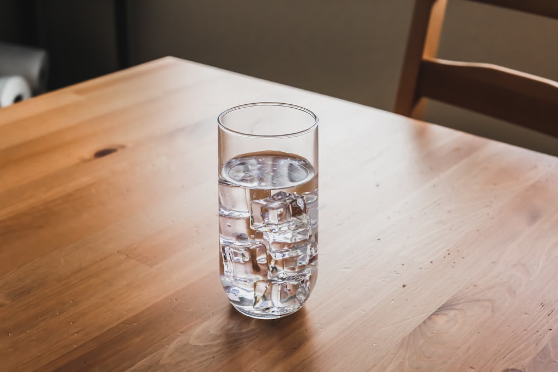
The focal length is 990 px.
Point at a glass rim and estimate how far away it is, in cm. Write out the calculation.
Location: (267, 135)
Edges: (217, 120), (317, 121)
Size in pixels = √((317 - 217)² + (121 - 120)²) = 100 px
Actual size ≈ 7.0 cm
Distance from the camera = focal length · actual size / size in pixels = 990 · 7.0 / 100 = 69.3 cm
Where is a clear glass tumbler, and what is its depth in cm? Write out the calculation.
Location: (268, 207)
Edges: (268, 102), (268, 318)
Size in pixels = 318 - 102 = 216 px
Actual size ≈ 15.1 cm
Distance from the camera = focal length · actual size / size in pixels = 990 · 15.1 / 216 = 69.2 cm
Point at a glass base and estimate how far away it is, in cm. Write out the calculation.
Location: (263, 313)
Edges: (230, 304), (302, 308)
Size in pixels = √((302 - 230)² + (308 - 304)²) = 72 px
Actual size ≈ 5.1 cm
Distance from the camera = focal length · actual size / size in pixels = 990 · 5.1 / 72 = 70.1 cm
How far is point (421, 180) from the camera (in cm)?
92.6
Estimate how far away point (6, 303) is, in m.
0.72
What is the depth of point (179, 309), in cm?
72.4
